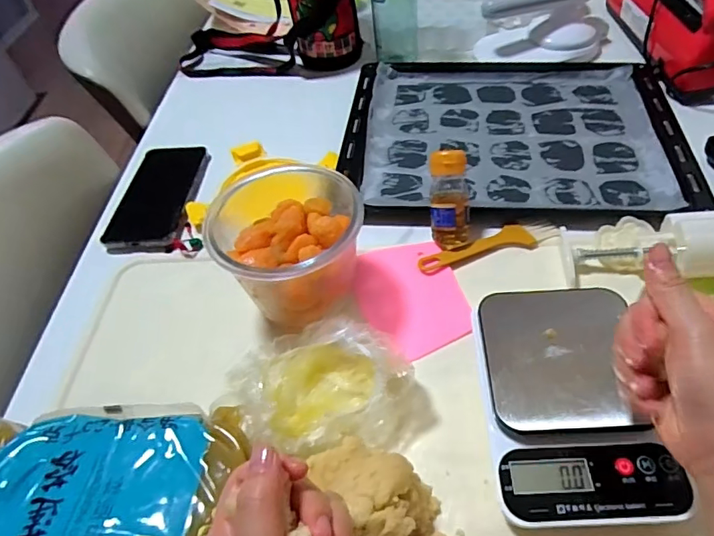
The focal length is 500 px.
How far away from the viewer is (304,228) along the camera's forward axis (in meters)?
0.41

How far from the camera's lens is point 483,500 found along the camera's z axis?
34.7cm

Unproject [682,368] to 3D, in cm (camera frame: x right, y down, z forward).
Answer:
(17.7, 5.5, 25.8)

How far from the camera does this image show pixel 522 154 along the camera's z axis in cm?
58.1

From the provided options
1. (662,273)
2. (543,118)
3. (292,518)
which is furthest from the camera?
(543,118)

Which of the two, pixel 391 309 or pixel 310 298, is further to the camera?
pixel 391 309

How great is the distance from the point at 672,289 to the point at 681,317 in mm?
19

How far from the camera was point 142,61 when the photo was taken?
731 mm

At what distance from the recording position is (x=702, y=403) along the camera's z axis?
24.7cm

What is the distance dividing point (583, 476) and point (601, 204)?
0.978ft

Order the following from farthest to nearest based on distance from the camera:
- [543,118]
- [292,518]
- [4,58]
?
1. [4,58]
2. [543,118]
3. [292,518]

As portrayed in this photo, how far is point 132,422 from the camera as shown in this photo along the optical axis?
0.37 m

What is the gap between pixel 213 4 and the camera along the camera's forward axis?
86.1 cm

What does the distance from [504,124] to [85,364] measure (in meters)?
0.53

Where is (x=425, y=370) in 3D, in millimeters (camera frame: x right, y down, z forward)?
(59, 87, 420)

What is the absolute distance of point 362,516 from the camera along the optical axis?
29.7 centimetres

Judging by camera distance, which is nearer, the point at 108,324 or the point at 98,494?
the point at 98,494

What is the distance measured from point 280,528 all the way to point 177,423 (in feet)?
0.53

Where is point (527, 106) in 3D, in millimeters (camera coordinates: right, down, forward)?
(226, -213, 643)

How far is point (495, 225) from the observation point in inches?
20.05

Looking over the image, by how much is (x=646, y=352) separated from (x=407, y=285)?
0.757 ft

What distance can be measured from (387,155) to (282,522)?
1.492ft

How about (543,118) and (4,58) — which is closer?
(543,118)
